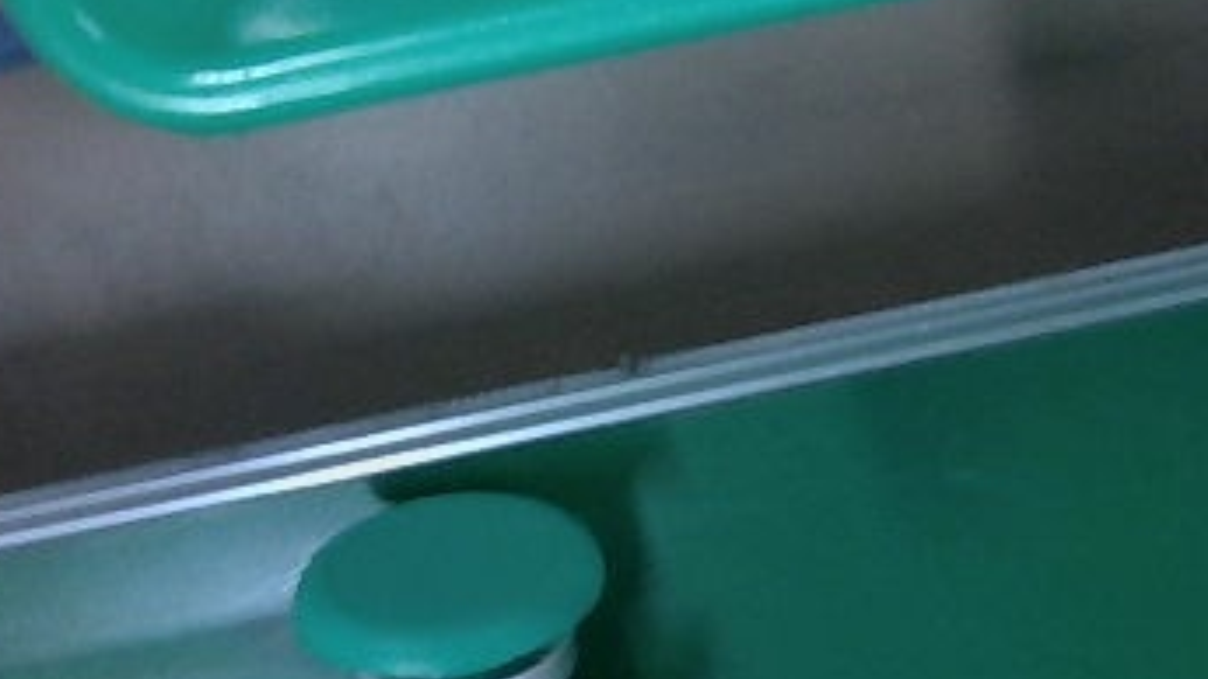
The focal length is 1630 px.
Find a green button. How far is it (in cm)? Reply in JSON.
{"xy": [442, 589], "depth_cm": 21.1}
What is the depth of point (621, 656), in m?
0.233
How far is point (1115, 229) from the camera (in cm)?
28.7
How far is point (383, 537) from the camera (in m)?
0.219
